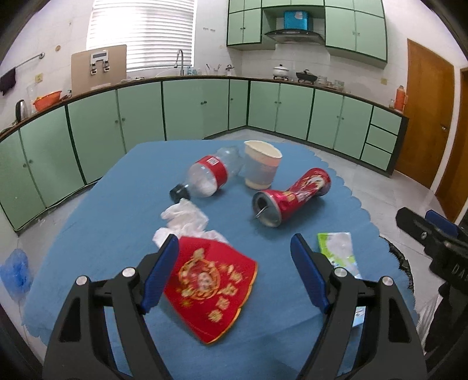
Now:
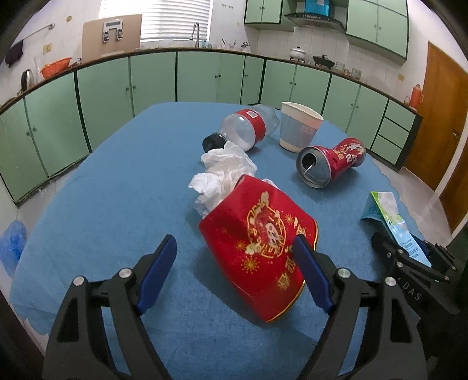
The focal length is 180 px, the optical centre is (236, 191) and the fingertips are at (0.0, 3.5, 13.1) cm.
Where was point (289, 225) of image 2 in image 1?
[223, 272]
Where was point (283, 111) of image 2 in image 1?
[246, 151]
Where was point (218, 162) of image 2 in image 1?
[174, 218]
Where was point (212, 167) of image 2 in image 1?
[171, 222]
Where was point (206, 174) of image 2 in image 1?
[165, 229]
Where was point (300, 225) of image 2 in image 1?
[236, 271]
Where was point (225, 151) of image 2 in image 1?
[180, 207]
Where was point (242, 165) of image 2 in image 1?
[194, 219]
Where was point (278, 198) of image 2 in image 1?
[214, 250]
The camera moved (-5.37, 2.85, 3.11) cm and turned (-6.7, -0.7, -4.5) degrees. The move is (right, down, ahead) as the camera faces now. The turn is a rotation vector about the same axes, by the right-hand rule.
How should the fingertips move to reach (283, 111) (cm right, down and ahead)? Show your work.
Match in image 1: (246, 151)
Lens distortion: too large to triangulate
Depth ≈ 27.3 cm
Right of the camera ≈ 8.0 cm
Down from the camera ≈ -13.4 cm
From the fingertips = (right, down, depth) - fingertips = (8.0, -13.4, 27.3) - (0.0, 3.5, 13.1) = (8.0, -16.9, 14.2) cm
Between the fingers? no
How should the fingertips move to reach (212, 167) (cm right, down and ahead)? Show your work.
Match in image 1: (171, 222)
Lens distortion: too large to triangulate
Depth ≈ 16.9 cm
Right of the camera = (x - centre x) * depth / focal length = (212 - 236) * 16.9 / 180 = -2.3 cm
Down from the camera = (y - centre y) * depth / focal length = (167 - 191) * 16.9 / 180 = -2.3 cm
From the fingertips = (right, down, depth) - fingertips = (-2.3, -2.3, 16.9) - (0.0, 3.5, 13.1) = (-2.3, -5.8, 3.8) cm
Between the fingers? no
